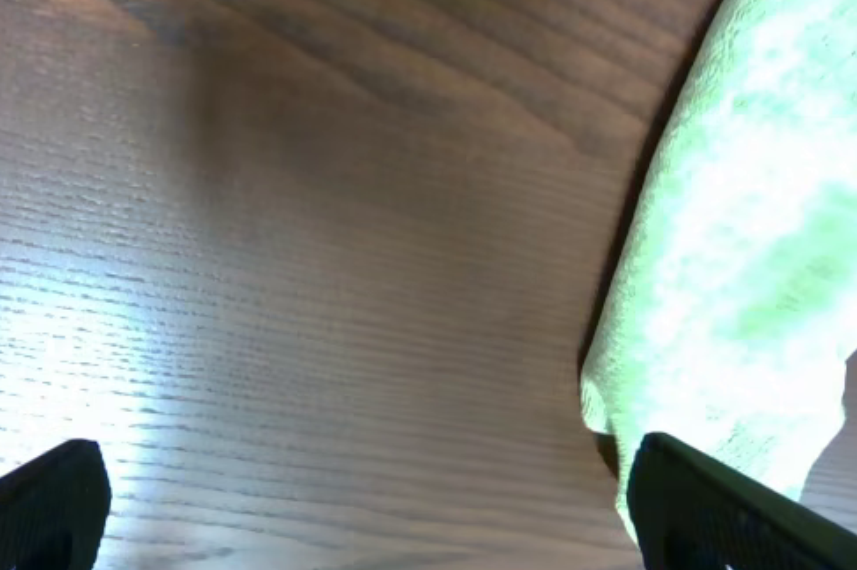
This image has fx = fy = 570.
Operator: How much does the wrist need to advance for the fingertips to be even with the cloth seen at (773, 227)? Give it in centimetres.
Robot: 13.9
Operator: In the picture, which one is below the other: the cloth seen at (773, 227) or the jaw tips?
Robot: the jaw tips
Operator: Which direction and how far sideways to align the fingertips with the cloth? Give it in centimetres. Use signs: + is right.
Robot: +16.6
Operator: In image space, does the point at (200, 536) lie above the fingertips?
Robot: no
